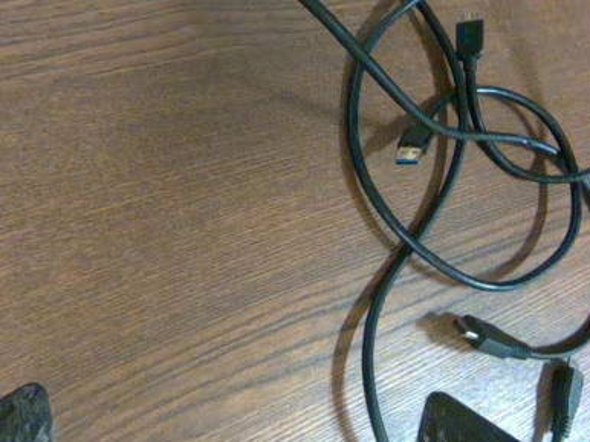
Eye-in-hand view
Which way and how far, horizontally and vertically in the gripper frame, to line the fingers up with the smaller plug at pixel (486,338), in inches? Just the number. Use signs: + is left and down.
[-5.2, 3.7]

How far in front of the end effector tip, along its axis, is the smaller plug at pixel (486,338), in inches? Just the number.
5.7

